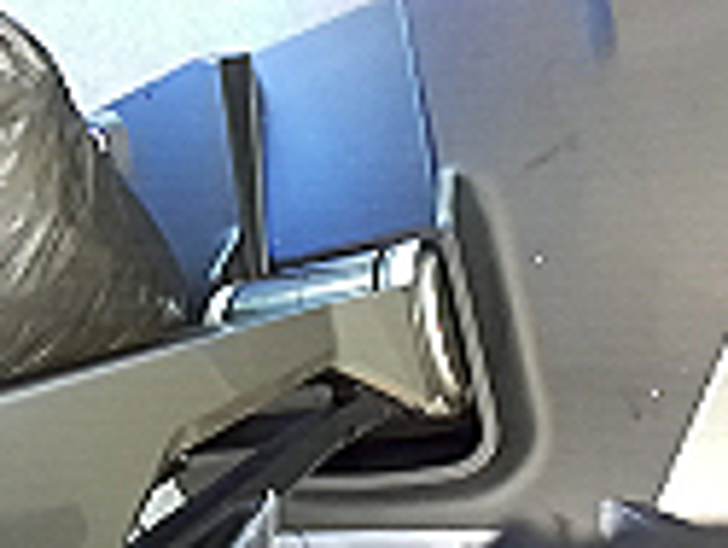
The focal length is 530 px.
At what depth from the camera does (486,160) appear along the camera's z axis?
0.40 metres

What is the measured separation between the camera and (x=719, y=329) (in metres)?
0.33

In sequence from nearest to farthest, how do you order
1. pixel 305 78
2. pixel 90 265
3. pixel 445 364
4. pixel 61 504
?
pixel 61 504
pixel 90 265
pixel 445 364
pixel 305 78

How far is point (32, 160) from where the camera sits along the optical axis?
0.24 meters

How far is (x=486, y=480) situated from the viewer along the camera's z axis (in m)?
0.37

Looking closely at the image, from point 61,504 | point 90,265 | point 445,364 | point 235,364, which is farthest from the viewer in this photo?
point 445,364

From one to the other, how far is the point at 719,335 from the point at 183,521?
12.98 inches

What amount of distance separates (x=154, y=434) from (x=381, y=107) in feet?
1.23

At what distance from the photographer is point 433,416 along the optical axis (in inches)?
14.61

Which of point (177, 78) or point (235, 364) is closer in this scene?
point (235, 364)

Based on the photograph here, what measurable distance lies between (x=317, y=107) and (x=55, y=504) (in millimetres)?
426

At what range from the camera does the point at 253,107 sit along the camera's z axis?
1.714ft

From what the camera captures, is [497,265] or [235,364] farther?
[497,265]

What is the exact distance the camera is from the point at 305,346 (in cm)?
24.6

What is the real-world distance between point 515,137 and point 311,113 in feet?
0.68

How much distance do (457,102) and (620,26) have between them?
0.398 ft

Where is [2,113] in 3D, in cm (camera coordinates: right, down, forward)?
(-16.2, -7.2, 23.6)

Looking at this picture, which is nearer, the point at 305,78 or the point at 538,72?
the point at 538,72

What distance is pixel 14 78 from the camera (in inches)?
9.55

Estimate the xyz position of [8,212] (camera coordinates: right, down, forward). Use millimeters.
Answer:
(-157, -27, 233)

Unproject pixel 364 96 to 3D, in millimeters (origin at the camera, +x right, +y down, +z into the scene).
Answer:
(0, -164, 484)

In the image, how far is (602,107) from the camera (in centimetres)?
36.9

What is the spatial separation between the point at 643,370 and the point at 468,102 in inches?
9.07
